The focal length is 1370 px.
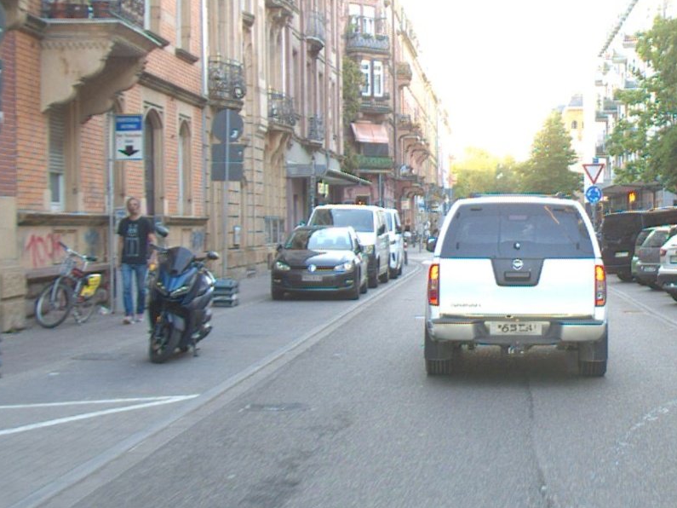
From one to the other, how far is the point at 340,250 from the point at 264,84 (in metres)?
12.9

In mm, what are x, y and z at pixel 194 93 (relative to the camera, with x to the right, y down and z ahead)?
(-3120, -3347, 30692)

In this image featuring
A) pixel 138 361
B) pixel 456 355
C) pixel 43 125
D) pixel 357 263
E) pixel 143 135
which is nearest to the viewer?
pixel 456 355

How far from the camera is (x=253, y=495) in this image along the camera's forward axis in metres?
7.94

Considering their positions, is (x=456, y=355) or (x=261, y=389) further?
(x=456, y=355)

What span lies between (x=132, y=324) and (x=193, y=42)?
39.5 ft

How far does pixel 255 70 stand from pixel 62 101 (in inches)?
740

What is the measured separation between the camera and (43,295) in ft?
65.5

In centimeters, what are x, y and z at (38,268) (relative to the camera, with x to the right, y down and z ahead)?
(-426, 18, 2052)

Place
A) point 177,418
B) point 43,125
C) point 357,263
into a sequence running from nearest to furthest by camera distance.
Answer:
point 177,418 → point 43,125 → point 357,263

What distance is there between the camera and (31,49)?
795 inches

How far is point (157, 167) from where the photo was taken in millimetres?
28823

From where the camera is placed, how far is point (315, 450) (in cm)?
944

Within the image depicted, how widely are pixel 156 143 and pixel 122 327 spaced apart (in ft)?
30.7

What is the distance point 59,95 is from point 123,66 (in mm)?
2078

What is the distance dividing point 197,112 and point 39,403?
67.7 feet

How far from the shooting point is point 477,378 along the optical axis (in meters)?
13.7

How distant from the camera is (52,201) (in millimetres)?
21170

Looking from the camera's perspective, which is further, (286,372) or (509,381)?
(286,372)

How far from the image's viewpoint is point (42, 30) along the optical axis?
20321mm

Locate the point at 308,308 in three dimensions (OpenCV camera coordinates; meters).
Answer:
(-0.52, 0.92, 24.58)

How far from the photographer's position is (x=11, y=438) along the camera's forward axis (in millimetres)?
9926

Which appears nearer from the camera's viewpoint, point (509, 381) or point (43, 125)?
point (509, 381)
